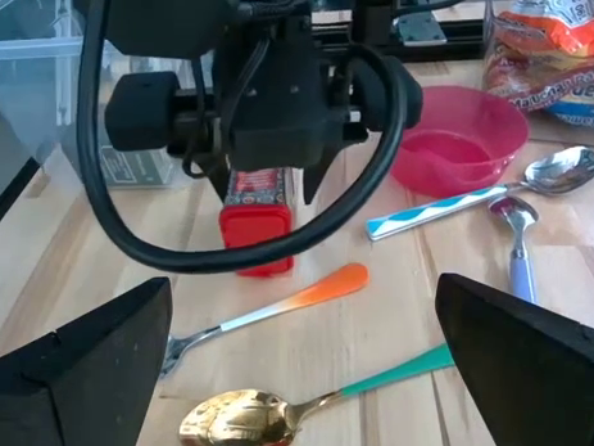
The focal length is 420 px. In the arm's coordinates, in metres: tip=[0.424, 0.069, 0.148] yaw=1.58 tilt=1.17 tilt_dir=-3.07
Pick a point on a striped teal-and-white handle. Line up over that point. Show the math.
Striped teal-and-white handle: at (439, 210)
Where the gripper would land: below the image
Offset right in the image ~ 0.098 m
Offset up in the image ~ 0.178 m
Image right, in the arm's axes = (cos(yaw), sin(yaw)) = (cos(1.58), sin(1.58)) = (-0.009, 1.000)
Image up, in the arm's axes = (-sin(yaw), cos(yaw)) = (-1.000, -0.009)
Move = offset right * image right + offset up * image up = 0.098 * (-0.009, 1.000) + 0.178 * (-1.000, -0.009) = (-0.179, 0.096) m
Goal = tip + move = (0.424, 0.069) + (-0.179, 0.096) = (0.245, 0.165) m
Distance to move = sqrt((-0.179)**2 + 0.096**2) = 0.203 m
Already lined up (within 0.02 m)? 0.203 >= 0.02, so no
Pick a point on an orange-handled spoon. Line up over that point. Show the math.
Orange-handled spoon: at (290, 301)
Where the gripper would land: below the image
Offset right in the image ~ -0.022 m
Offset up in the image ~ 0.109 m
Image right, in the arm's axes = (cos(yaw), sin(yaw)) = (cos(1.58), sin(1.58)) = (-0.009, 1.000)
Image up, in the arm's axes = (-sin(yaw), cos(yaw)) = (-1.000, -0.009)
Move = offset right * image right + offset up * image up = -0.022 * (-0.009, 1.000) + 0.109 * (-1.000, -0.009) = (-0.109, -0.023) m
Goal = tip + move = (0.424, 0.069) + (-0.109, -0.023) = (0.315, 0.046) m
Distance to move = sqrt((-0.109)**2 + (-0.023)**2) = 0.111 m
Already lined up (within 0.02 m)? 0.111 >= 0.02, so no
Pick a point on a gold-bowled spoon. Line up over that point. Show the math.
Gold-bowled spoon: at (250, 420)
Where the gripper would land: below the image
Offset right in the image ~ -0.044 m
Offset up in the image ~ 0.023 m
Image right, in the arm's axes = (cos(yaw), sin(yaw)) = (cos(1.58), sin(1.58)) = (-0.009, 1.000)
Image up, in the arm's axes = (-sin(yaw), cos(yaw)) = (-1.000, -0.009)
Move = offset right * image right + offset up * image up = -0.044 * (-0.009, 1.000) + 0.023 * (-1.000, -0.009) = (-0.023, -0.044) m
Goal = tip + move = (0.424, 0.069) + (-0.023, -0.044) = (0.401, 0.025) m
Distance to move = sqrt((-0.023)**2 + (-0.044)**2) = 0.050 m
Already lined up (within 0.02 m)? 0.050 >= 0.02, so no
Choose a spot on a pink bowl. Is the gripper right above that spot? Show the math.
Pink bowl: at (459, 138)
Where the gripper would land: below the image
Offset right in the image ~ 0.146 m
Offset up in the image ~ 0.281 m
Image right, in the arm's axes = (cos(yaw), sin(yaw)) = (cos(1.58), sin(1.58)) = (-0.009, 1.000)
Image up, in the arm's axes = (-sin(yaw), cos(yaw)) = (-1.000, -0.009)
Move = offset right * image right + offset up * image up = 0.146 * (-0.009, 1.000) + 0.281 * (-1.000, -0.009) = (-0.282, 0.143) m
Goal = tip + move = (0.424, 0.069) + (-0.282, 0.143) = (0.142, 0.212) m
Distance to move = sqrt((-0.282)**2 + 0.143**2) = 0.316 m
Lined up (within 0.02 m)? 0.316 >= 0.02, so no
